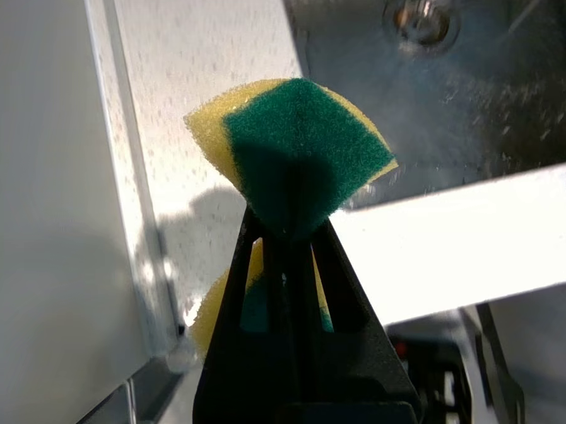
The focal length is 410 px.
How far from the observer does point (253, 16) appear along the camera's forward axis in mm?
394

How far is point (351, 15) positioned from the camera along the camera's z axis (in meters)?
0.655

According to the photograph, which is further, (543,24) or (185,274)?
(543,24)

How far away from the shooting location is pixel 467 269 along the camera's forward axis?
0.358 meters

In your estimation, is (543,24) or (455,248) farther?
(543,24)

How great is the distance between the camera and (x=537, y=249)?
37.0 cm

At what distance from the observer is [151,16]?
1.261ft

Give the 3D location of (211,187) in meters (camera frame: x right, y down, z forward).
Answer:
(-0.062, -0.021, 0.350)

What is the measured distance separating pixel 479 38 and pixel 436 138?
179 millimetres

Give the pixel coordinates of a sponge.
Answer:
[293, 148]

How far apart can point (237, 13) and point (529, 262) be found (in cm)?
34.5

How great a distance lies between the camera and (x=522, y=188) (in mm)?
377

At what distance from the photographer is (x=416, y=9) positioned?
2.182 ft

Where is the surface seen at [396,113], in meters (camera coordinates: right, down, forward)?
(0.167, -0.147, 0.631)

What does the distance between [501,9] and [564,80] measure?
14.5 centimetres

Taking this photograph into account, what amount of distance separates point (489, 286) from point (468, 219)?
0.192 feet

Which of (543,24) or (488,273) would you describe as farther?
(543,24)

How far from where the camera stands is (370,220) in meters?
0.354
